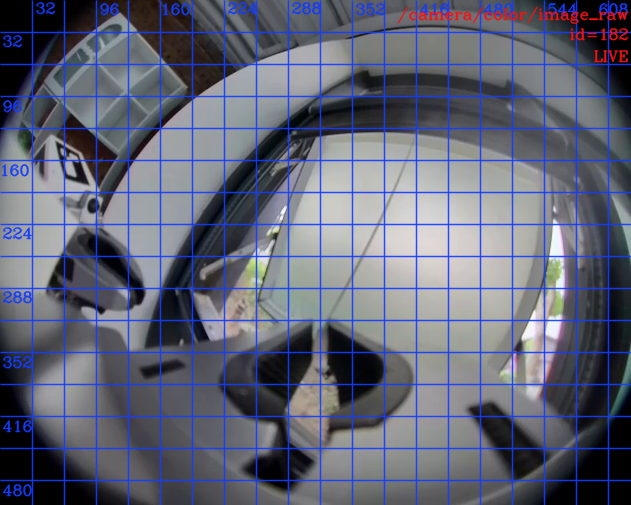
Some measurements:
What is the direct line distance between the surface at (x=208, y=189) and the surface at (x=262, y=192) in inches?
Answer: 7
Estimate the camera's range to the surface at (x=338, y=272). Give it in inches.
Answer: 18
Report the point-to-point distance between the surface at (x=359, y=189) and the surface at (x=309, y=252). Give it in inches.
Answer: 11
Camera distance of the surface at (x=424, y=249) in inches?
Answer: 13
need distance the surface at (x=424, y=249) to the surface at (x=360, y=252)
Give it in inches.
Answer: 7
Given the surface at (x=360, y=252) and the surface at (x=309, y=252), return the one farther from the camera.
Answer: surface at (x=309, y=252)
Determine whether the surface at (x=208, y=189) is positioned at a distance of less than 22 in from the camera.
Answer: Yes.
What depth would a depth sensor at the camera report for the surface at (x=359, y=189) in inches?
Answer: 18
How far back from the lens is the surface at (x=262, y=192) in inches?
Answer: 19
